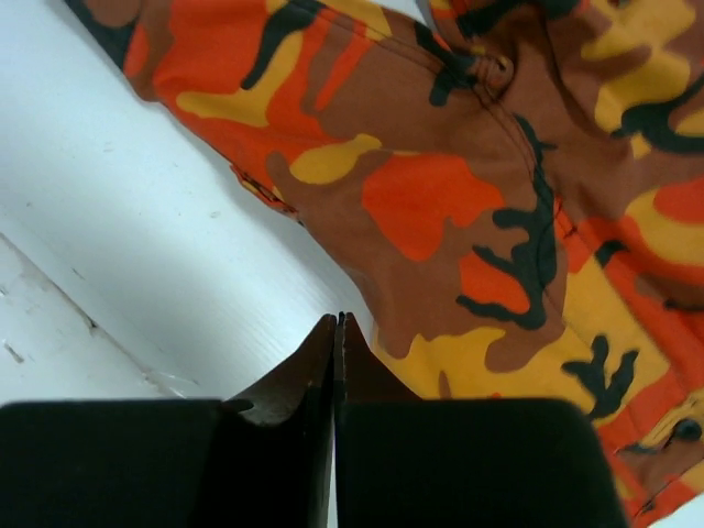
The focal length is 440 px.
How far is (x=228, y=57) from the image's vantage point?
0.269 meters

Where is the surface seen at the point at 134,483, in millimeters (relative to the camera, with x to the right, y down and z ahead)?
(-15, 15, 30)

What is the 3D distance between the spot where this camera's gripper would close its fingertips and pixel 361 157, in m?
0.132

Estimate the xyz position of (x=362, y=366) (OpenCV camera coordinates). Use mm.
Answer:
(2, 22, 96)

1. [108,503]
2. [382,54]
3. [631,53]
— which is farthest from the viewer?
[382,54]

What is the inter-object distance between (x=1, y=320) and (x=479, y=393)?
333mm

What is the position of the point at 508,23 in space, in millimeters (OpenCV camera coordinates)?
(99, -156, 275)

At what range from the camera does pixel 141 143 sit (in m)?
0.297

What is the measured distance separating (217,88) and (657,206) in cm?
29.1

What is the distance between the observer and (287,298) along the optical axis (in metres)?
0.308

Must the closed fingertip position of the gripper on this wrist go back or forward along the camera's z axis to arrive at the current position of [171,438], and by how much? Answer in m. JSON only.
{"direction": "back", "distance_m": 0.117}

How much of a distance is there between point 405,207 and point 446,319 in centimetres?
7.1

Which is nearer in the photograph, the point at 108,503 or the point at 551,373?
the point at 108,503

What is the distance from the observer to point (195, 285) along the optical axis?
0.306 m

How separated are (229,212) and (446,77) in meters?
0.171

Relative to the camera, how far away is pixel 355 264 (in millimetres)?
239

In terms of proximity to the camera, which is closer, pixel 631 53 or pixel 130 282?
pixel 631 53

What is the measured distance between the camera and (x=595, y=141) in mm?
283

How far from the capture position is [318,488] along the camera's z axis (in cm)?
6.3

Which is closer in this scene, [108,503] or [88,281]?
[108,503]

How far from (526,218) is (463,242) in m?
0.056

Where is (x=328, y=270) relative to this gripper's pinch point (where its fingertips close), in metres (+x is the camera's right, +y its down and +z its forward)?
(-0.013, -0.017, 0.158)

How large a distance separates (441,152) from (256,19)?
0.139 meters

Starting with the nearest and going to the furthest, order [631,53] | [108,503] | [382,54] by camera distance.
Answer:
[108,503]
[631,53]
[382,54]

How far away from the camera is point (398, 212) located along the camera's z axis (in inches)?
9.81

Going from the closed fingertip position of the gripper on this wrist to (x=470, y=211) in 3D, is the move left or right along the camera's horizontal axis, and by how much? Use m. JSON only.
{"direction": "right", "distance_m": 0.079}

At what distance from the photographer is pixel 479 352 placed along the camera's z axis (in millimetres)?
276
